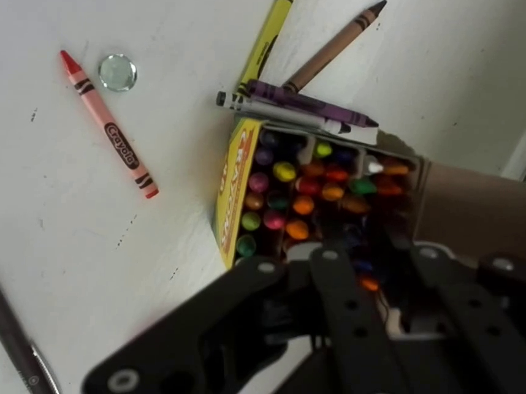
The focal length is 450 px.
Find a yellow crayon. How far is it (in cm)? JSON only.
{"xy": [265, 40], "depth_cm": 25.8}
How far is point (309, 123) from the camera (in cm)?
27.3
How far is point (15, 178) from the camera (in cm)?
24.6
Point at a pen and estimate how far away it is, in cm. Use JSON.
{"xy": [23, 353], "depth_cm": 25.9}
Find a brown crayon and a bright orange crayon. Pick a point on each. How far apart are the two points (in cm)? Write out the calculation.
Brown crayon: pixel (353, 30), depth ≈ 27.1 cm
Bright orange crayon: pixel (105, 120), depth ≈ 24.7 cm
Offset across the image ≈ 15.2 cm
Depth offset = 27.1 − 24.7 = 2.4 cm
Distance = √(offset across the image² + depth offset²) = √(15.2² + 2.4²) = 15.4 cm
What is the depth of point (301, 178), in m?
0.182
